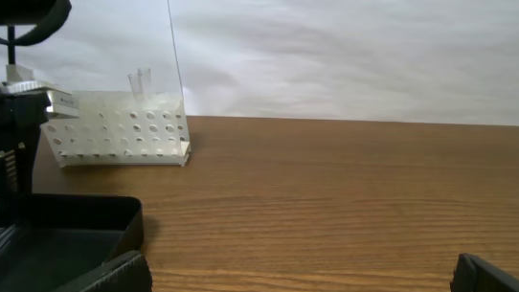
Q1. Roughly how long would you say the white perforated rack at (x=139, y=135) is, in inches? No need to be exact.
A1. 7 in

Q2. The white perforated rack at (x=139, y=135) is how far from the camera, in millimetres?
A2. 437 mm

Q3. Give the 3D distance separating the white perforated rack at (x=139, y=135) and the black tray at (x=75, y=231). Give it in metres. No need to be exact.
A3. 0.15 m

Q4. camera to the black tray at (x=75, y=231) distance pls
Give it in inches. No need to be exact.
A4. 13 in

